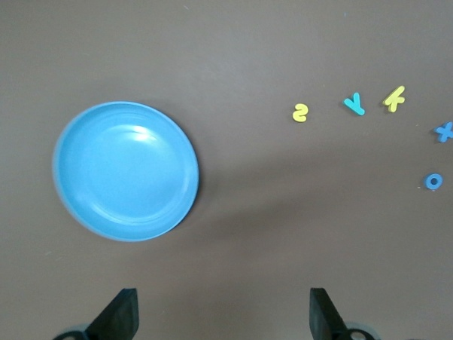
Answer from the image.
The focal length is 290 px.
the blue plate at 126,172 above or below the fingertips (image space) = above
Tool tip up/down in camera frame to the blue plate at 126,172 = up
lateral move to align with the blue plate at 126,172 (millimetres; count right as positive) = -159
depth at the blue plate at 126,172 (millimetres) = 422
